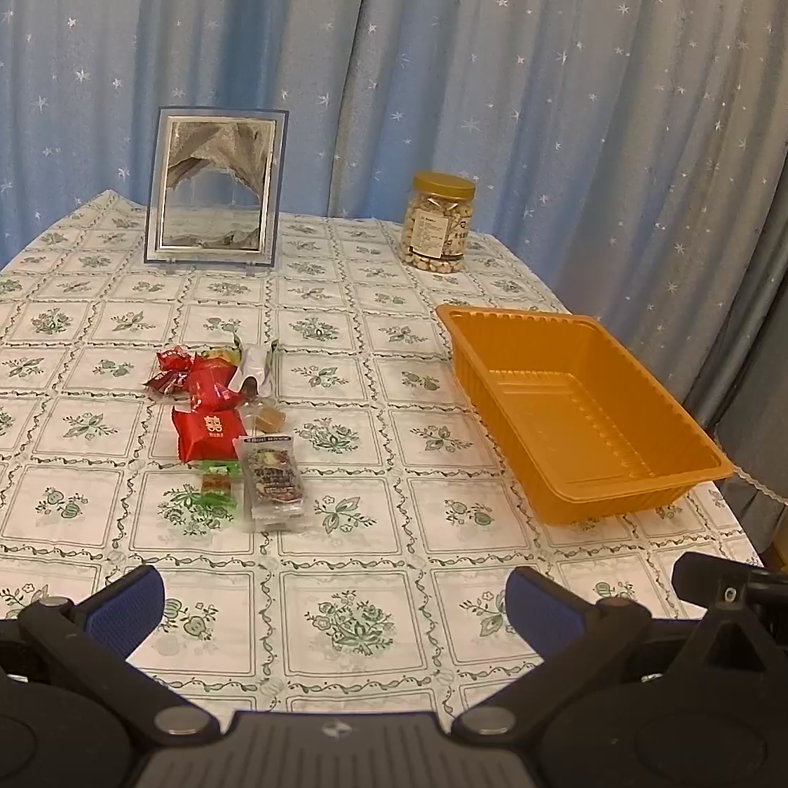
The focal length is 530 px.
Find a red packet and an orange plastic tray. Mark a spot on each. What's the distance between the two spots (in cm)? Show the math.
Red packet: pixel (202, 435), depth ≈ 38.2 cm
Orange plastic tray: pixel (592, 438), depth ≈ 48.7 cm
Offset across the image ≈ 35.9 cm
Depth offset = 48.7 - 38.2 = 10.5 cm
Distance = √(offset across the image² + depth offset²) = √(35.9² + 10.5²) = 37.4 cm
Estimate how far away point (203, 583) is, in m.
0.315
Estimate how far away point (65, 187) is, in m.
0.833
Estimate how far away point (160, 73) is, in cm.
72.4
